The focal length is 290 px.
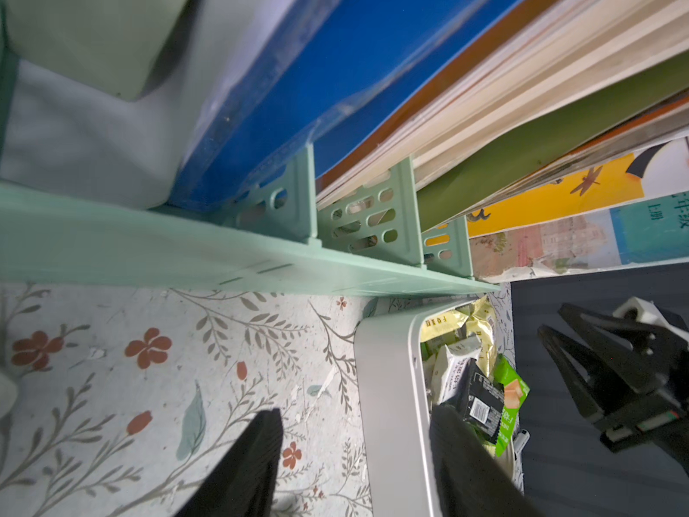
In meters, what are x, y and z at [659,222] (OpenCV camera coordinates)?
(0.189, -0.020, 0.169)

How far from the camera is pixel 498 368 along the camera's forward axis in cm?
32.0

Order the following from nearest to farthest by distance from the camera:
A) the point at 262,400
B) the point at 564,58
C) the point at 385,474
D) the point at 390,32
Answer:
the point at 390,32 < the point at 564,58 < the point at 262,400 < the point at 385,474

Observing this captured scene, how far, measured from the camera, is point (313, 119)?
0.085 metres

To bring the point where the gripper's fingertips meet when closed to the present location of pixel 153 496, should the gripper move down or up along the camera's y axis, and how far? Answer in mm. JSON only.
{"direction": "down", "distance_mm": 47}

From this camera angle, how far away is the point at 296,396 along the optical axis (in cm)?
19.2

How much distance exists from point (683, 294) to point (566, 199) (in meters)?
0.602

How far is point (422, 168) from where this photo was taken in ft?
0.558

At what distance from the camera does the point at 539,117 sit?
0.138m

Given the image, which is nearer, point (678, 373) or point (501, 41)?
point (501, 41)

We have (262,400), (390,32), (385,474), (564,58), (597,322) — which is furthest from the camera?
(597,322)

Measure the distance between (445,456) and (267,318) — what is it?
13.0 cm

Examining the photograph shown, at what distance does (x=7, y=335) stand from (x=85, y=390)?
31mm

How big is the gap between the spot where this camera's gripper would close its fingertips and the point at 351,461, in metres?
0.156

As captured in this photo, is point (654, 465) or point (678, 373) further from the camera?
point (654, 465)

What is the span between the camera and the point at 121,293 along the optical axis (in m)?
0.132

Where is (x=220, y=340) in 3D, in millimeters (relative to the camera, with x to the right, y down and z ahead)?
(-68, 42, 161)

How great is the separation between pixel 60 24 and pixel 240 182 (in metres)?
0.071

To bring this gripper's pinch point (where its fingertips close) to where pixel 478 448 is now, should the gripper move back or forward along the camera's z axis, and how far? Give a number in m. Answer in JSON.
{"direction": "back", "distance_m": 0.022}

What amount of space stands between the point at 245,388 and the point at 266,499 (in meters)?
0.091

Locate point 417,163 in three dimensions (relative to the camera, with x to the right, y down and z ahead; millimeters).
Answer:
(42, -52, 167)

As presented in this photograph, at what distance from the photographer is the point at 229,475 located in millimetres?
66

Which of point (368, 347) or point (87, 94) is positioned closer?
point (87, 94)

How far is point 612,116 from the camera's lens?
114 mm

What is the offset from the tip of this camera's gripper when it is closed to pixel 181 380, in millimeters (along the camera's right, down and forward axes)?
(-82, 6, 49)

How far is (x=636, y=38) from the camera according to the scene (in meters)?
0.088

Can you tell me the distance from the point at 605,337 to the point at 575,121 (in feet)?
0.690
